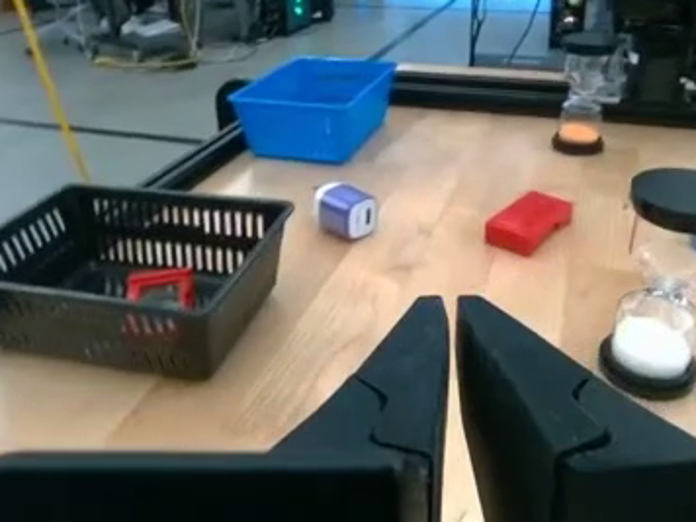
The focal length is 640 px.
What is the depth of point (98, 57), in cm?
394.6
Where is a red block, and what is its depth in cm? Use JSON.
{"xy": [534, 216], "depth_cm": 42.6}
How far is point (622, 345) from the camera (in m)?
0.301
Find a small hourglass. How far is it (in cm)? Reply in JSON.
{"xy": [687, 202], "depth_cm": 25.8}
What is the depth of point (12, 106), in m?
3.226
